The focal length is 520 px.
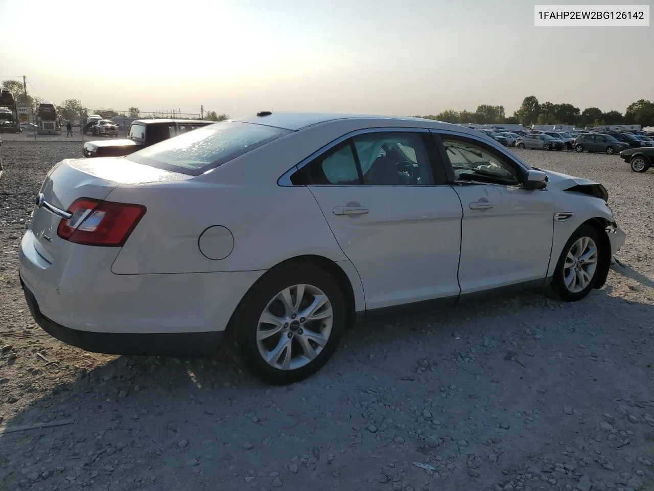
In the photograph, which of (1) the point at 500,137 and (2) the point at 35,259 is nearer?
(2) the point at 35,259

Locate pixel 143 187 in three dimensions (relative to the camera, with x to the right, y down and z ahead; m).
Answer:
(-0.95, -0.30, 2.70)

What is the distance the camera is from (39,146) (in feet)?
93.9

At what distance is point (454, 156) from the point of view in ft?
13.4

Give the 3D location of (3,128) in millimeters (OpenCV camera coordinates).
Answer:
(-25777, -9312, 41500)

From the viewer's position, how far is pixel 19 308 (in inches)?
167

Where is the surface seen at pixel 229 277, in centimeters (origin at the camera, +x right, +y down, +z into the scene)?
(-53, 17, 284)

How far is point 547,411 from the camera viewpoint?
10.2ft

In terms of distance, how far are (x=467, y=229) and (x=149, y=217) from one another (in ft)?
7.51

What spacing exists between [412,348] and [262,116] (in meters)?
2.07

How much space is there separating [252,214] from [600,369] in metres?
2.67

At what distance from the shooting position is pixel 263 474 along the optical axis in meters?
2.48

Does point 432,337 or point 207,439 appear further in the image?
point 432,337

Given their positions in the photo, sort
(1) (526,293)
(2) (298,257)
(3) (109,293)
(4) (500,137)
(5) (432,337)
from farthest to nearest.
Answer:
(4) (500,137)
(1) (526,293)
(5) (432,337)
(2) (298,257)
(3) (109,293)

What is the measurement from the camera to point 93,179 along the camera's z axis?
9.21 ft

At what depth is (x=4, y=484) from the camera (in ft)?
7.60

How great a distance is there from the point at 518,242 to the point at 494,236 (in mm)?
321

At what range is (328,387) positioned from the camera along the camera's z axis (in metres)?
3.27

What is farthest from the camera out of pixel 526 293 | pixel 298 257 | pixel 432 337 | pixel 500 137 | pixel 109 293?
pixel 500 137

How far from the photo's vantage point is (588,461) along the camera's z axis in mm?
2664

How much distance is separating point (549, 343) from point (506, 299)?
36.4 inches

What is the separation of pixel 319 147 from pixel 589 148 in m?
39.8
